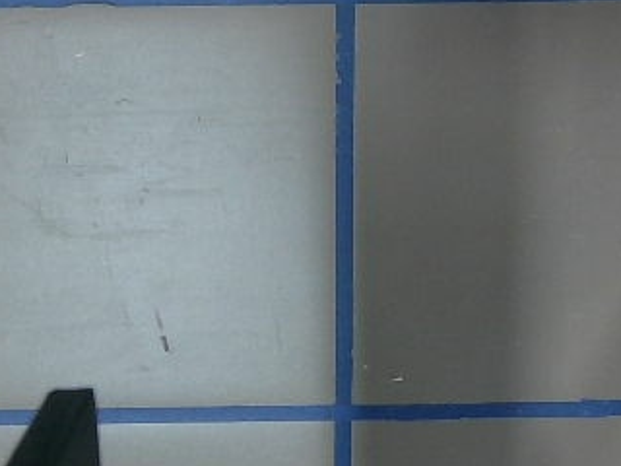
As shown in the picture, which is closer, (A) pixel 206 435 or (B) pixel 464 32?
(B) pixel 464 32

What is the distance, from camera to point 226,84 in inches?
18.71

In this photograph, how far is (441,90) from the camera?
1.566 feet

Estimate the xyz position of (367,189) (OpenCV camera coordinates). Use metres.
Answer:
(0.031, -0.024, 0.492)

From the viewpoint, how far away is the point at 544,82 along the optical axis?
47.7cm

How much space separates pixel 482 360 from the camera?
0.52 metres

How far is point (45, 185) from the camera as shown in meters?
0.49

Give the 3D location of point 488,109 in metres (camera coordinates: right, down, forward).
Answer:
(0.094, -0.066, 0.481)

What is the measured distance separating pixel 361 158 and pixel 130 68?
0.429 feet

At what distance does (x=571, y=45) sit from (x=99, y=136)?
0.25m

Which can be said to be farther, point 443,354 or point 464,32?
point 443,354

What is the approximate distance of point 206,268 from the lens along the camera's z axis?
1.651ft

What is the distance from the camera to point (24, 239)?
19.57 inches

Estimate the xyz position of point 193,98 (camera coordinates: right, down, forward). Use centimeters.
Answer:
(-6.2, -7.1, 47.7)

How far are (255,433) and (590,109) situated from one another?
0.26 m

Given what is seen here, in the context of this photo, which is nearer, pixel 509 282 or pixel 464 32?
pixel 464 32

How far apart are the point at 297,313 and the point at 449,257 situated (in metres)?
0.09

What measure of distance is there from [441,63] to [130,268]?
0.663 feet

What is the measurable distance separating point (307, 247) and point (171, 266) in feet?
0.25

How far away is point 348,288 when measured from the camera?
0.51m

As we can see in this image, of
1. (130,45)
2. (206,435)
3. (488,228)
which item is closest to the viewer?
(130,45)

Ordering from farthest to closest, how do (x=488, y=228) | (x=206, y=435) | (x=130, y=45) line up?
1. (x=206, y=435)
2. (x=488, y=228)
3. (x=130, y=45)

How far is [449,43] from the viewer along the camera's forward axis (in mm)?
471
